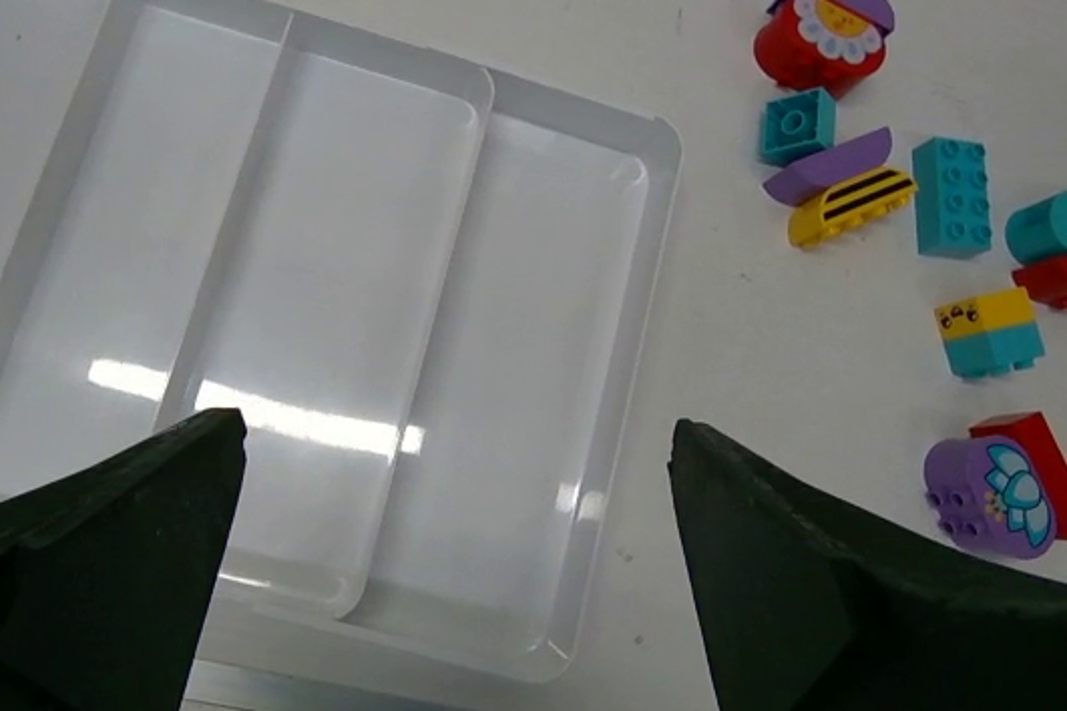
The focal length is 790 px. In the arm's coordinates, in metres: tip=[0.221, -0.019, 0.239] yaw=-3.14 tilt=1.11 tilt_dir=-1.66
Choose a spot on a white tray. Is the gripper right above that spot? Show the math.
White tray: at (147, 195)
Where the gripper would land: (382, 482)
Offset right in the picture ~ -0.116 m
Offset up in the picture ~ 0.132 m
Picture right, in the arm's axes = (cos(yaw), sin(yaw)) = (cos(-3.14), sin(-3.14)) = (-1.000, -0.002)
Picture up, in the arm's axes = (-sin(yaw), cos(yaw)) = (0.002, -1.000)
Move = offset right * picture right + offset up * picture up = -0.116 * (-1.000, -0.002) + 0.132 * (0.002, -1.000) = (0.116, -0.132) m
Goal = tip + move = (0.221, -0.019) + (0.116, -0.132) = (0.337, -0.151) m
Distance to move = sqrt(0.116**2 + (-0.132)**2) = 0.176 m
Lined up (within 0.02 m)? 0.176 >= 0.02, so no
